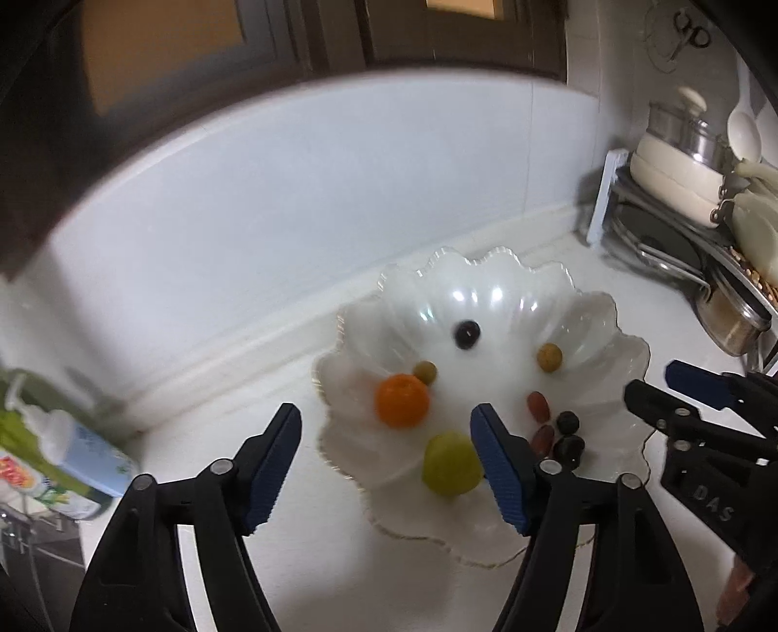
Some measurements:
From the camera's view, to reach the white scalloped bowl near 522,308, which way must the orange fruit near 401,395 travel horizontally?

Right.

The green fruit near 452,470 is where the white scalloped bowl near 522,308 needs to go. Does it have to move closer to the camera or farther from the camera?

Closer.

Can you confirm whether the orange fruit near 401,395 is wider than 11 cm?

No.

